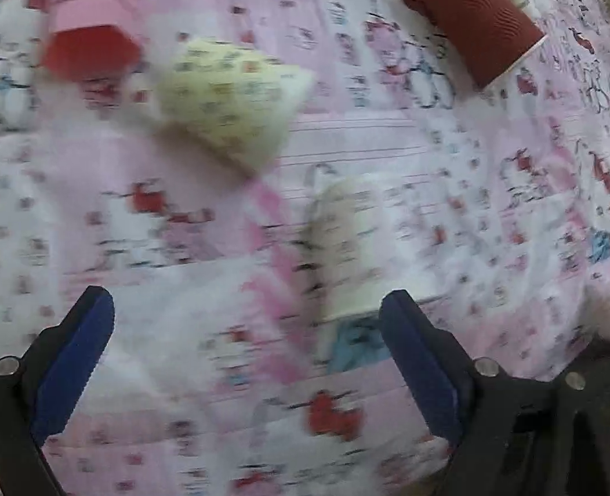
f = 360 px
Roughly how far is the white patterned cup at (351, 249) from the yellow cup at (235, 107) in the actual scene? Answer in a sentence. It's about 3.6 inches.
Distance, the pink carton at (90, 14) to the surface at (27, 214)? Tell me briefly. Approximately 5.0 inches.
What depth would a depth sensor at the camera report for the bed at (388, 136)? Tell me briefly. About 9.9 inches from the camera.
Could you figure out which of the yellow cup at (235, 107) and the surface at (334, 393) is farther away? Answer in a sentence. I think the surface at (334, 393).
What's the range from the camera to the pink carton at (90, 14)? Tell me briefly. Close to 5.4 inches.
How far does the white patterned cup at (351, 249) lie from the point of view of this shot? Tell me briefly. 7.1 inches or so.
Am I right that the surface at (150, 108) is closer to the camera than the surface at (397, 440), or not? yep
